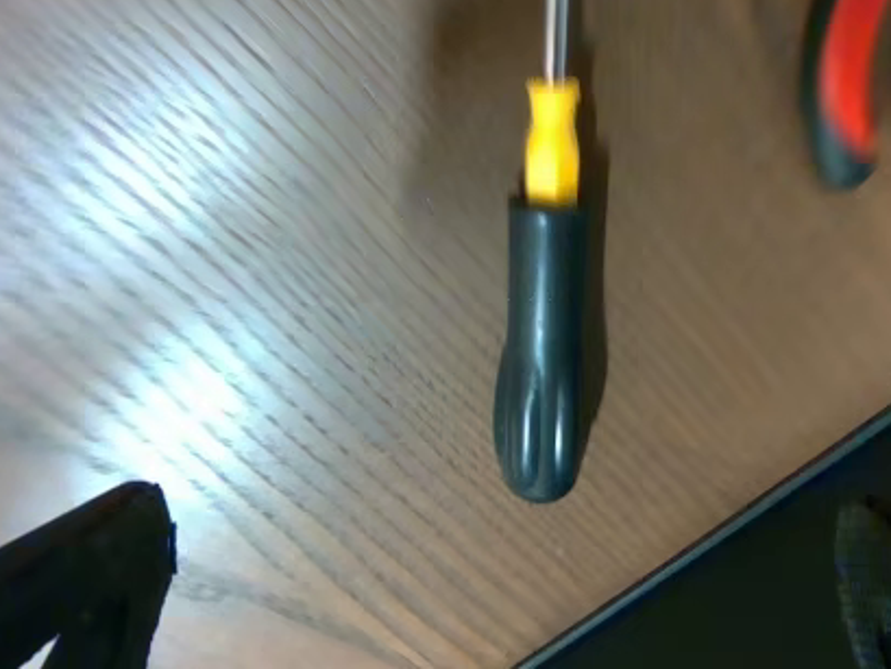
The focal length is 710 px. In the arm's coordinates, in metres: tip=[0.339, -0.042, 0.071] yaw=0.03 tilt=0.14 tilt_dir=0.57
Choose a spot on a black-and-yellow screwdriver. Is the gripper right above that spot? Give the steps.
Black-and-yellow screwdriver: at (539, 367)
Spot straight below the gripper: (466, 297)
Offset right in the picture ≈ 0.015 m
Offset up in the picture ≈ -0.010 m
Picture right, in the arm's axes = (cos(yaw), sin(yaw)) = (cos(0.03), sin(0.03)) = (1.000, 0.030)
Picture up, in the arm's axes = (-sin(yaw), cos(yaw)) = (-0.030, 1.000)
Move = offset right × picture right + offset up × picture up = 0.015 × (1.000, 0.030) + (-0.010) × (-0.030, 1.000) = (0.015, -0.010) m
Goal = tip + move = (0.339, -0.042) + (0.015, -0.010) = (0.354, -0.052) m
Distance to move = √(0.015² + (-0.010)²) = 0.018 m
Lined up (within 0.02 m)? 0.018 < 0.02, so yes
